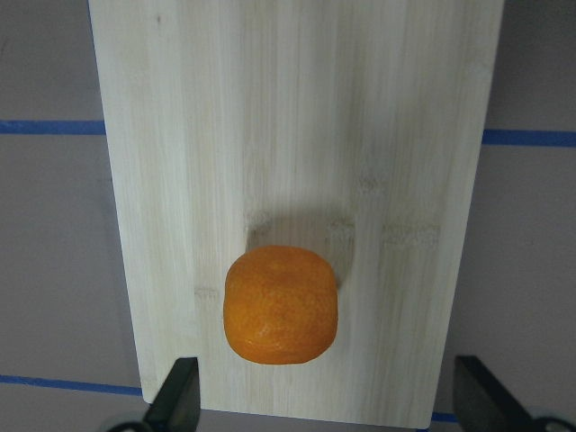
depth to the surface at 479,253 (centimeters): 27
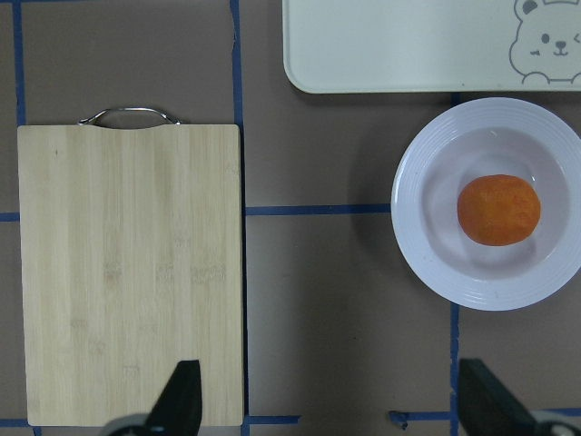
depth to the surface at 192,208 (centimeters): 45
